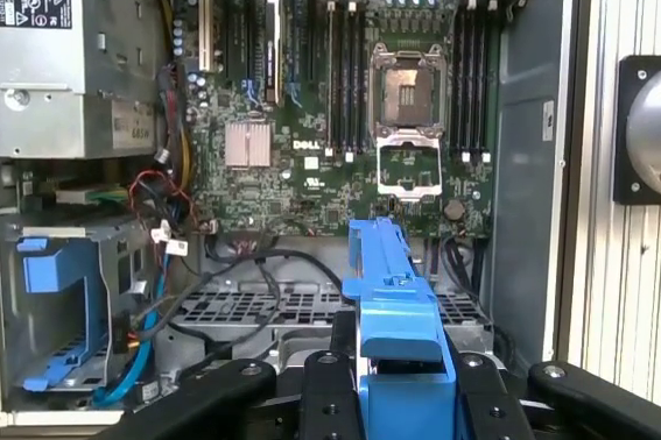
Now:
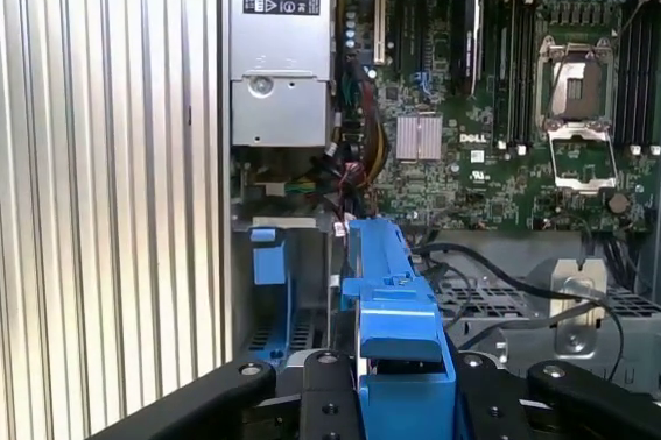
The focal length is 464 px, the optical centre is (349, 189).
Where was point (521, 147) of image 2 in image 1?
[348, 154]
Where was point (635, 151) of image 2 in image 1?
[465, 159]
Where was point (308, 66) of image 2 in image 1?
[63, 80]
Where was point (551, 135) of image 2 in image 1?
[381, 142]
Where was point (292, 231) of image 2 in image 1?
[71, 240]
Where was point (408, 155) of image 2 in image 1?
[238, 162]
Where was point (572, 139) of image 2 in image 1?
[404, 145]
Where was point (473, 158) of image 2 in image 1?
[307, 165]
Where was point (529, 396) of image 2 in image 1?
on the gripper
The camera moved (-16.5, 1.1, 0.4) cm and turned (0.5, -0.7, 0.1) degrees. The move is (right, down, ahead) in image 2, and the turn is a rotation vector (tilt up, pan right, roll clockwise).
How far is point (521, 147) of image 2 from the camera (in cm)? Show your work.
Match in image 1: (348, 154)
Lens distortion: small
Without the rotation = (348, 154) rotated by (-0.5, 0.7, -0.1) degrees = (354, 158)
Parallax in x = 354 − 521 = -167 px
Pixels from centre = 354 − 349 = 5 px
Depth = (focal length × move right − pixels from centre × move ahead) ÷ parallax = (464 × (-16.5) − 5 × 0.4) ÷ (-167) = (-7656 − 2) ÷ (-167) = -7658 ÷ (-167) = 45.9 cm
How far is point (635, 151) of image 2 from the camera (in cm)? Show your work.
Match in image 1: (465, 159)
Lens distortion: small
Without the rotation = (465, 159) rotated by (-0.5, 0.7, -0.1) degrees = (471, 163)
Parallax in x = 471 − 635 = -164 px
Pixels from centre = 471 − 349 = 122 px
Depth = (focal length × move right − pixels from centre × move ahead) ÷ parallax = (464 × (-16.5) − 122 × 0.4) ÷ (-164) = (-7656 − 48.8) ÷ (-164) = -7704.8 ÷ (-164) = 47.0 cm
